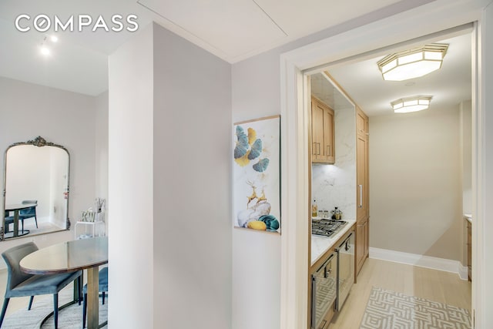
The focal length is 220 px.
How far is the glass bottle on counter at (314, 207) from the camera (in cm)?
331.4
